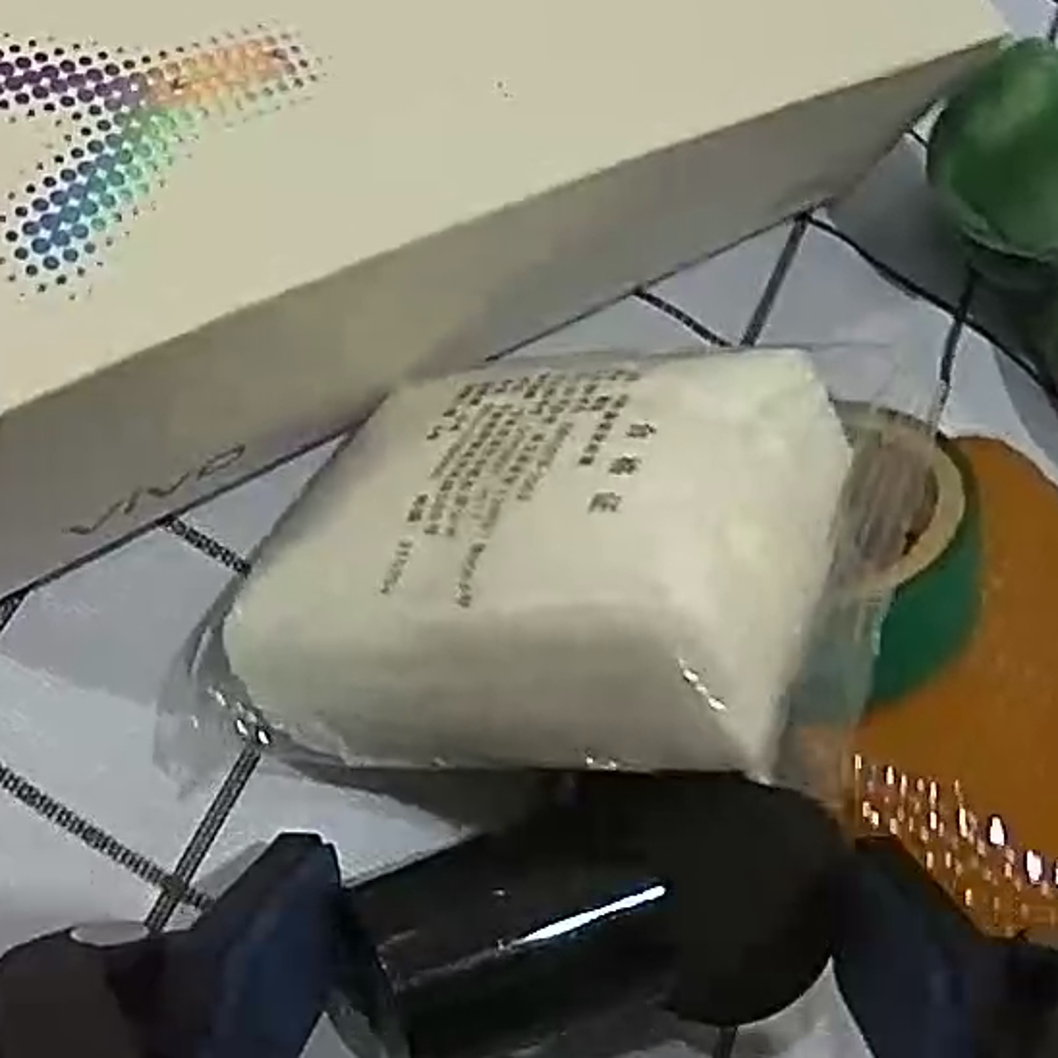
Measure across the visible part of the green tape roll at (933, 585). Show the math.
True size ≈ 3.3 cm
Opposite edges: (922, 683), (937, 441)
Size in pixels = √((937 - 922)² + (683 - 441)²) = 242 px
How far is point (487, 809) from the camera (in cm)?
17.6
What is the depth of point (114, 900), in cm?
15.2
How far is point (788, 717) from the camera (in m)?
0.152
